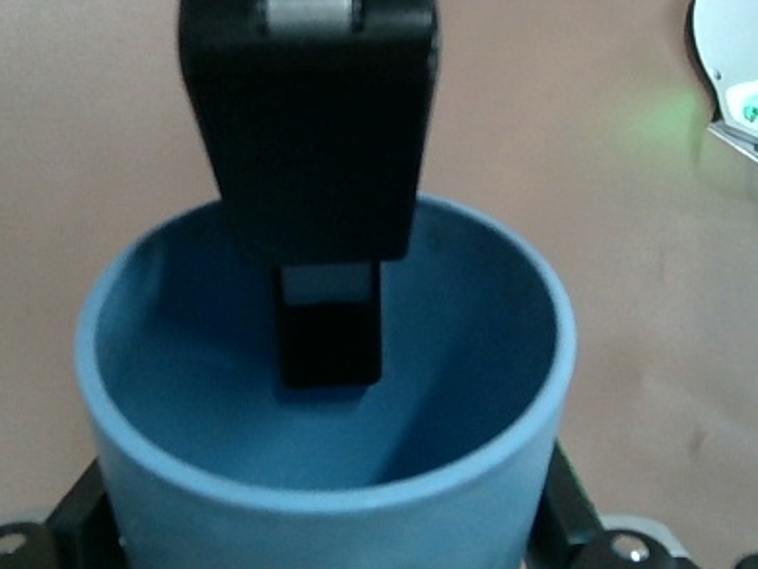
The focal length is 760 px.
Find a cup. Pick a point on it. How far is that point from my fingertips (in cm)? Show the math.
Where the fingertips would meet: pixel (335, 485), depth: about 16.4 cm
Cup: pixel (302, 523), depth: about 8.4 cm
Ahead = object depth - fingertip depth = 8.4 - 16.4 = -8.0 cm
Right of the fingertips: about 0.1 cm
Down from the fingertips: about -2.6 cm
Total distance = sqrt(ahead^2 + right^2 + down^2) = sqrt((-8.0)^2 + 0.1^2 + (-2.6)^2) = 8.4 cm
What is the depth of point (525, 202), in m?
0.58
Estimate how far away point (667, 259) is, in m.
0.64
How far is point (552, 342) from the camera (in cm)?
11.3
